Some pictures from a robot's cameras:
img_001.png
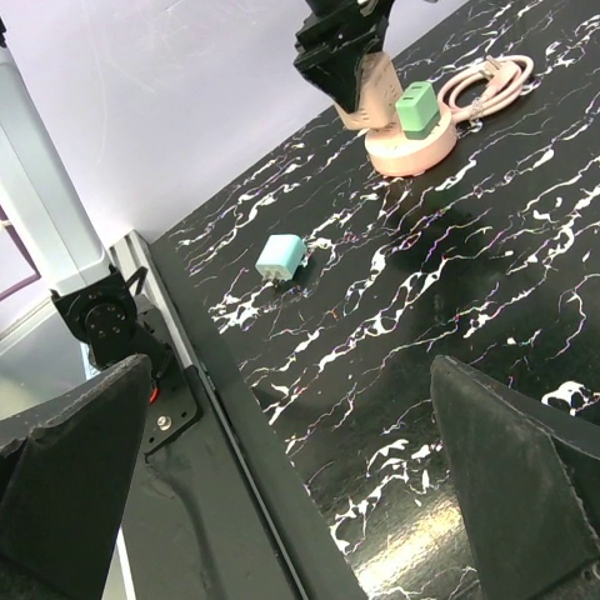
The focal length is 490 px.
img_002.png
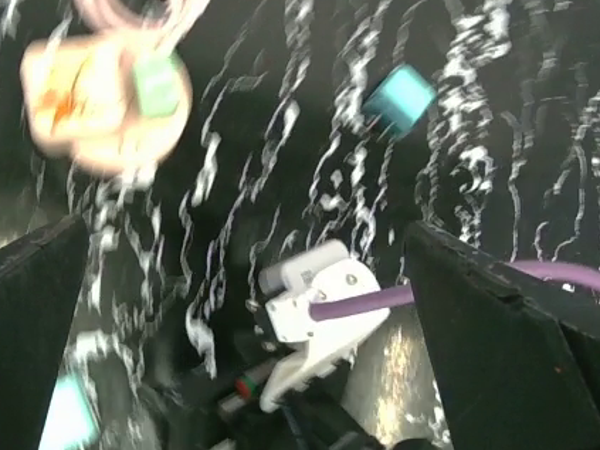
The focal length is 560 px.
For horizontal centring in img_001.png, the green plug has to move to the left.
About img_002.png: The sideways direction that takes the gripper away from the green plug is right.
